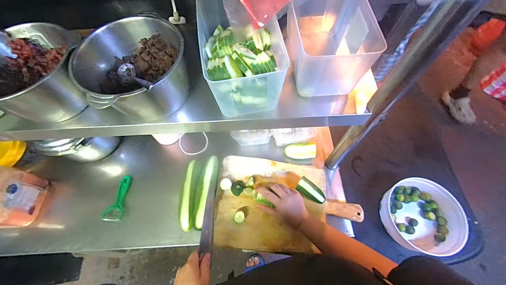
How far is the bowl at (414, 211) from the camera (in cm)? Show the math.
Opposite edges: (379, 215), (466, 216)
Real size: about 26.0 cm
Apparent size = sqrt((466 - 379)^2 + (216 - 215)^2) = 87 px
Focal length: about 220 px
Depth = focal length * real size / apparent size = 220 * 26.0 / 87 = 65.7 cm
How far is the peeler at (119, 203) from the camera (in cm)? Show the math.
Opposite edges: (131, 176), (106, 221)
Real size: about 15.0 cm
Apparent size = sqrt((131 - 106)^2 + (221 - 176)^2) = 51 px
Depth = focal length * real size / apparent size = 220 * 15.0 / 51 = 64.7 cm
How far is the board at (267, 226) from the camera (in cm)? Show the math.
Opposite edges: (216, 204), (326, 203)
Real size: about 30.7 cm
Apparent size = sqrt((326 - 216)^2 + (204 - 203)^2) = 110 px
Depth = focal length * real size / apparent size = 220 * 30.7 / 110 = 61.4 cm
